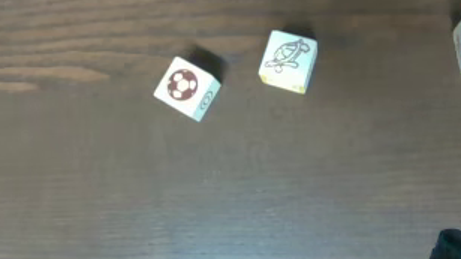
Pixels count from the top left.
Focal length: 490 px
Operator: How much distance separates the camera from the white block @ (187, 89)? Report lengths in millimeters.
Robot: 316 millimeters
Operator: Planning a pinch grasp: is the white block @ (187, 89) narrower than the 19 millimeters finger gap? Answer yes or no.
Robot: no
